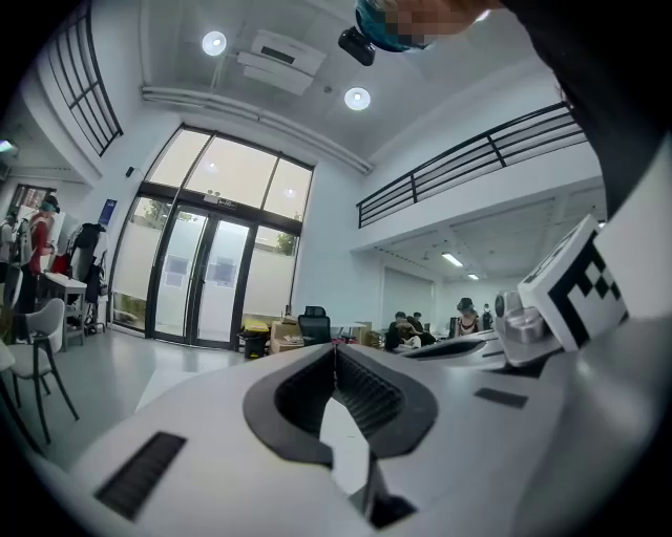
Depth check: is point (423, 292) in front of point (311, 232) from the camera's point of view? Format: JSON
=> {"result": false}
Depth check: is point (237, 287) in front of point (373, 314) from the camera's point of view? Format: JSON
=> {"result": true}
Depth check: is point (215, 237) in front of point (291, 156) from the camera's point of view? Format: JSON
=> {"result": true}
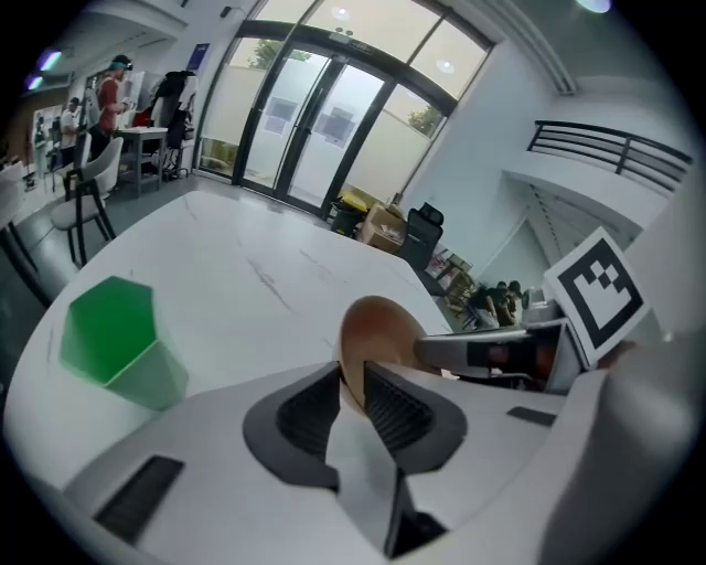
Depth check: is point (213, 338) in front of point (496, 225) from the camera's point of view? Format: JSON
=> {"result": true}
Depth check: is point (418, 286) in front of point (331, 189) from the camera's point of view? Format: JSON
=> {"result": true}
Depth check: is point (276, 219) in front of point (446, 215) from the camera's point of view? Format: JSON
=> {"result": true}
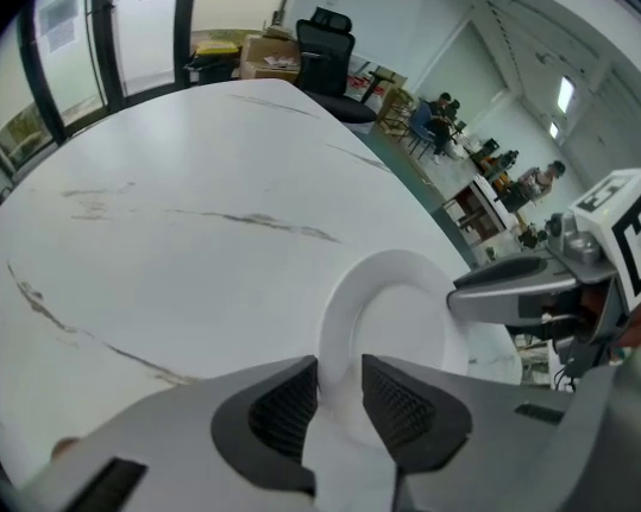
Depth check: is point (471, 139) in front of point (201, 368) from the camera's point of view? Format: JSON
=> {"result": false}
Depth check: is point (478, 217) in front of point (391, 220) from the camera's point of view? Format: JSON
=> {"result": false}
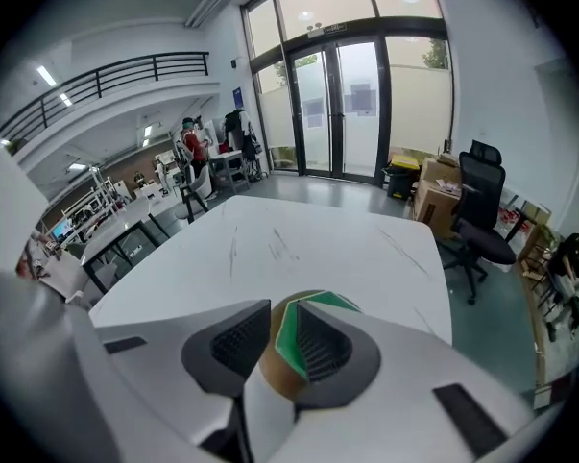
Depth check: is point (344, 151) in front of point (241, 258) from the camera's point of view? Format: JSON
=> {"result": false}
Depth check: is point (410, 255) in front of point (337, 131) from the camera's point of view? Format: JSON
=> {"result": true}
